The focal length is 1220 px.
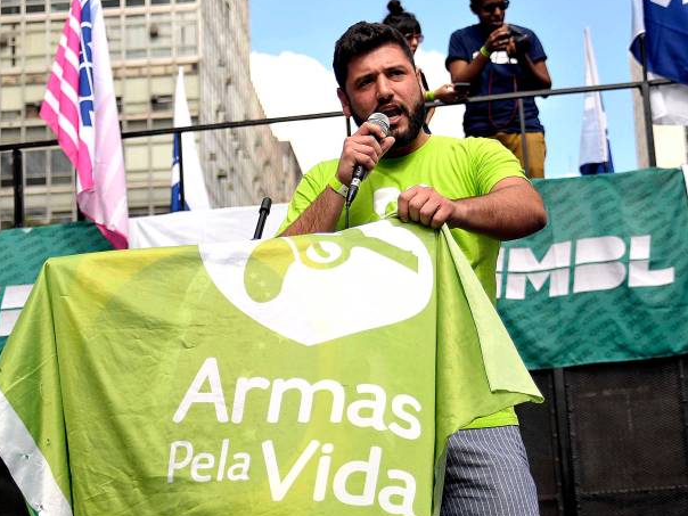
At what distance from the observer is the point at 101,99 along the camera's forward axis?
864 centimetres

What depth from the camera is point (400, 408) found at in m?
2.85

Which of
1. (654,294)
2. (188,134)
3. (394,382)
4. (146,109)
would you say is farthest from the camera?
(146,109)

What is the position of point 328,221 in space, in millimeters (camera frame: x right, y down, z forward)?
(-42, -100, 3333)

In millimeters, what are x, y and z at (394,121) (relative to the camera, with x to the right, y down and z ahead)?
(145, -391, 3494)

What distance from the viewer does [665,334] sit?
24.2 ft

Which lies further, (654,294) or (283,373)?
(654,294)

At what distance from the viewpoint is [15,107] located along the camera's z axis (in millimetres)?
71289

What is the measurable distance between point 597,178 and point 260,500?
5.24 meters

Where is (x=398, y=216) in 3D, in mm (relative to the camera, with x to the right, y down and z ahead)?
(140, -106, 3165)

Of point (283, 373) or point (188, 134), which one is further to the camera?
point (188, 134)

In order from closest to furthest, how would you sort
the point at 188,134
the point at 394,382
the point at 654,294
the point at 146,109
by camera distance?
the point at 394,382, the point at 654,294, the point at 188,134, the point at 146,109

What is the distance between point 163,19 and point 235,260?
69782mm

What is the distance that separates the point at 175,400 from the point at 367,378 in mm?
467

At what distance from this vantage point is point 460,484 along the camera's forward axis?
10.0 ft

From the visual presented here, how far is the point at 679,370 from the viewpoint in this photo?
744 centimetres

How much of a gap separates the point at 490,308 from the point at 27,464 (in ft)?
3.95

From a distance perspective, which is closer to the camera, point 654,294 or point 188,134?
point 654,294

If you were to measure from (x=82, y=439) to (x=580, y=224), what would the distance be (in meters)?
5.09

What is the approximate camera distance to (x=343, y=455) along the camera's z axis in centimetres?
281

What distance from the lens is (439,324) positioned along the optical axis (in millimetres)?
2987

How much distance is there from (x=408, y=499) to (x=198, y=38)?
69.0 meters

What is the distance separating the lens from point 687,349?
7.36m
